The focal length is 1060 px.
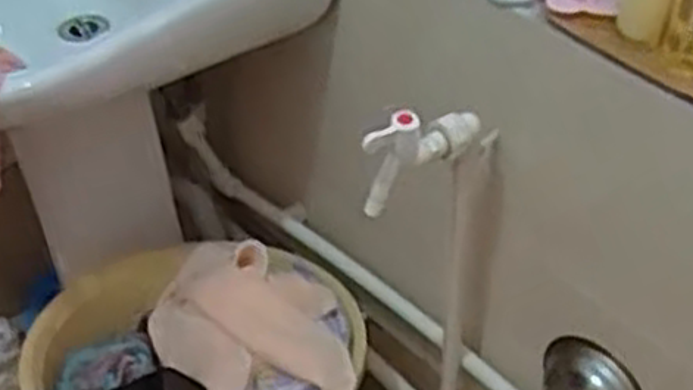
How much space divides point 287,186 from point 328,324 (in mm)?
357

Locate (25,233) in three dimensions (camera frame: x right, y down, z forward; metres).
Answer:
(-0.460, 0.056, 1.549)

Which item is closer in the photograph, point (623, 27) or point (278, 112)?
point (623, 27)

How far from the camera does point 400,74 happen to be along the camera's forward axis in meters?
1.348

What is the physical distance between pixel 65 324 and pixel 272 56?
0.409 m

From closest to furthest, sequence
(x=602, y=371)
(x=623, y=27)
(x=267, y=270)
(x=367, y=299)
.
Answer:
(x=623, y=27) < (x=602, y=371) < (x=267, y=270) < (x=367, y=299)

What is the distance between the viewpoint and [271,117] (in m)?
1.397

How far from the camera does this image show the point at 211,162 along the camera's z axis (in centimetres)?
141.9

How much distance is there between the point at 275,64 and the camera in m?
1.335

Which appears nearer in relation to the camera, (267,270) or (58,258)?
(267,270)

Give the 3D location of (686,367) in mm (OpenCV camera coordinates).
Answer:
(410, 208, 1252)

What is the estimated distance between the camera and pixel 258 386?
1102 millimetres

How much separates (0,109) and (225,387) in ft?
1.194

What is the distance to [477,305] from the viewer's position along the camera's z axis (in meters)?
1.200

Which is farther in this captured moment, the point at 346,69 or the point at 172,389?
the point at 346,69

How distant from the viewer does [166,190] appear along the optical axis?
1.358m

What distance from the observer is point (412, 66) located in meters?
1.340

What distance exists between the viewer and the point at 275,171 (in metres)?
1.463

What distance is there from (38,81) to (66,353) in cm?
34.3

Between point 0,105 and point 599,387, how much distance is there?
2.090 ft

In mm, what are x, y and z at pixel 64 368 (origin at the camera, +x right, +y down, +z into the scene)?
(-304, 188, 1153)

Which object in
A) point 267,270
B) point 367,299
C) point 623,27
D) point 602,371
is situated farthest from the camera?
point 367,299

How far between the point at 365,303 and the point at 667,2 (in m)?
0.600
